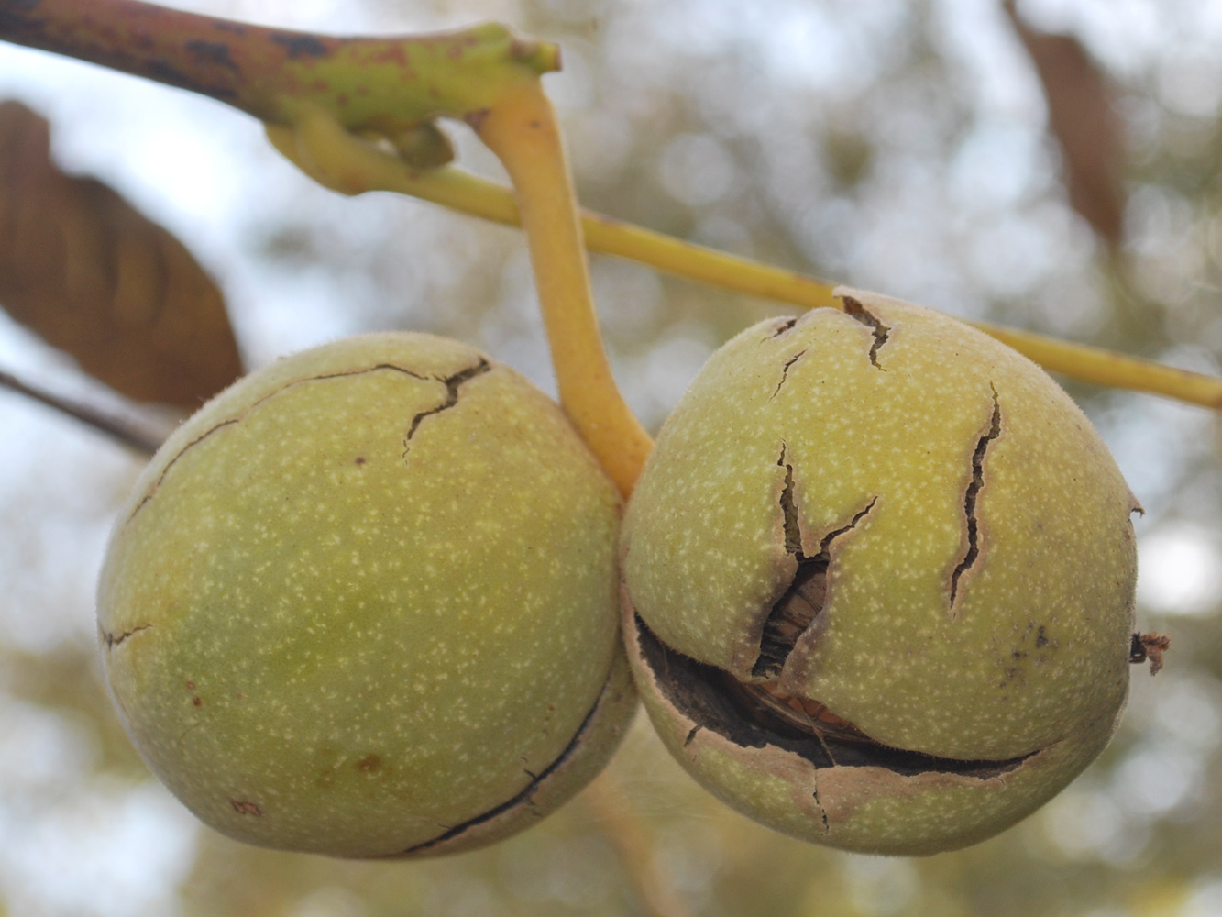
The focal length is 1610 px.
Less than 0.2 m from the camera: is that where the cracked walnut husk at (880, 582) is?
yes
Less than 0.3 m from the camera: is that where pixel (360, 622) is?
yes
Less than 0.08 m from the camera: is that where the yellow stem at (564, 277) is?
no
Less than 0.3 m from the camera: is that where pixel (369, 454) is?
yes
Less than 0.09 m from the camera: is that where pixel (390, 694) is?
no
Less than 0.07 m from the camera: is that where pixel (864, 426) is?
no
